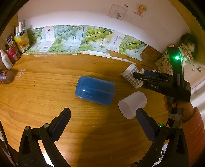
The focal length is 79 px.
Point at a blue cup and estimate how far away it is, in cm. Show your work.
Pixel: (94, 90)
Edge pixels: (76, 85), (114, 95)
Size in pixels = √((114 − 76)² + (95 − 85)²) = 39 px
Actual size ≈ 10.1 cm
Depth = focal length × actual size / size in pixels = 79 × 10.1 / 39 = 20.5 cm
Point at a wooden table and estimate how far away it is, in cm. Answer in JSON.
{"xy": [38, 97], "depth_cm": 19.1}
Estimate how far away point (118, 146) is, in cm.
19.0
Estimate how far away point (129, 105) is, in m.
0.20
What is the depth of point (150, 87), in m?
0.15
